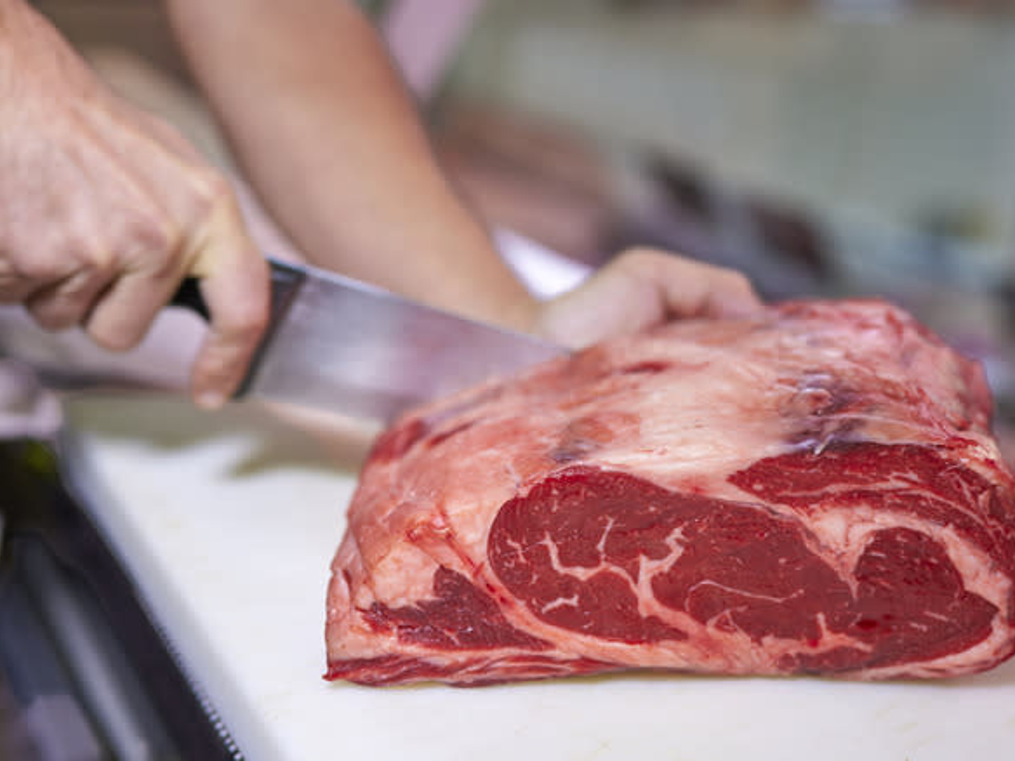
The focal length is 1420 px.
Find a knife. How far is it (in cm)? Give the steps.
Position in the image: (367, 344)
Edges: (172, 303), (565, 351)
Apparent size = sqrt((565 - 172)**2 + (351 - 303)**2) = 396 px
Physical size ~ 14.6 cm
Depth = focal length * physical size / apparent size = 1420 * 14.6 / 396 = 52.4 cm
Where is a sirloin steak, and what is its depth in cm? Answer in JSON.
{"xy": [697, 515], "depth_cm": 43.4}
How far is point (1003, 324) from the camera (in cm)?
78.4
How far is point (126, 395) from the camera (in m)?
0.636
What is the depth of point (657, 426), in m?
0.445
